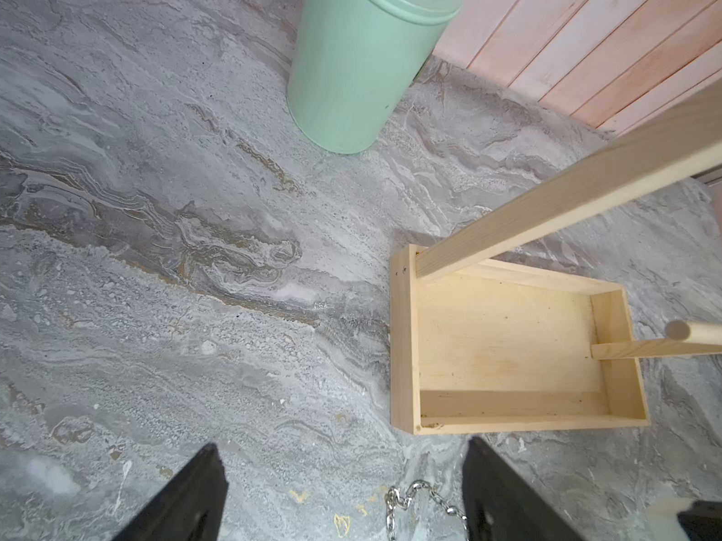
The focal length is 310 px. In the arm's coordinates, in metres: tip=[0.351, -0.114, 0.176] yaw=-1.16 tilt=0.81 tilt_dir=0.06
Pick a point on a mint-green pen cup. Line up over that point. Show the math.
Mint-green pen cup: at (364, 42)
Going straight down, the gripper lands at: (272, 403)
Error right in the picture: about 0.032 m
Error up in the picture: about 0.224 m
Picture right, in the arm's axes = (cos(yaw), sin(yaw)) = (cos(-1.16), sin(-1.16)) = (0.399, -0.917)
Picture up, in the arm's axes = (-sin(yaw), cos(yaw)) = (0.917, 0.399)
Move = error right * picture right + error up * picture up = 0.032 * (0.399, -0.917) + 0.224 * (0.917, 0.399) = (0.218, 0.060) m
Goal = tip + move = (0.351, -0.114) + (0.218, 0.060) = (0.569, -0.054) m
Length of the move = sqrt(0.218^2 + 0.060^2) = 0.226 m
Lined up to begin with (within 0.02 m)? 0.226 >= 0.02, so no
